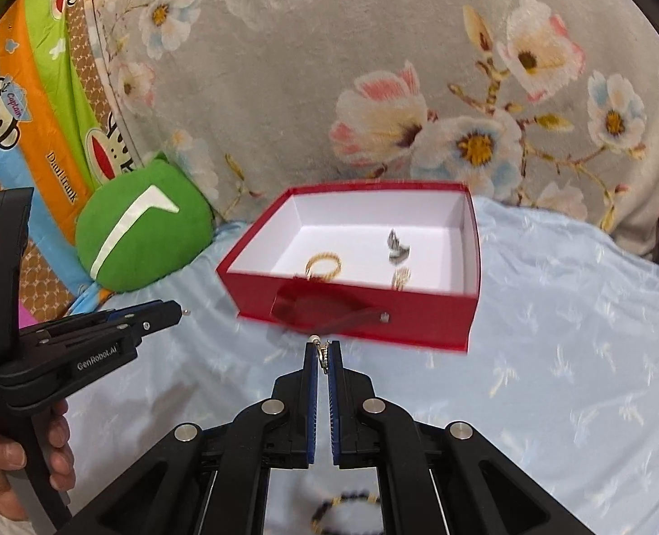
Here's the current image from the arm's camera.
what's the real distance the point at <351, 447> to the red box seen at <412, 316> 23 cm
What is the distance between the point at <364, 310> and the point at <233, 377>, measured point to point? My estimate is 18 cm.
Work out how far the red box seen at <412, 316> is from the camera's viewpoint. Close to 28 cm.
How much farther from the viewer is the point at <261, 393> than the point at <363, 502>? Just about 11 cm.
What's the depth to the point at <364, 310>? 30 cm from the camera.
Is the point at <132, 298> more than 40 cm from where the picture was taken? Yes.
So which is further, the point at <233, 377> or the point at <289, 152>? That would be the point at <289, 152>.
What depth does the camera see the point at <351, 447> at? Roughly 6 cm from the viewpoint.
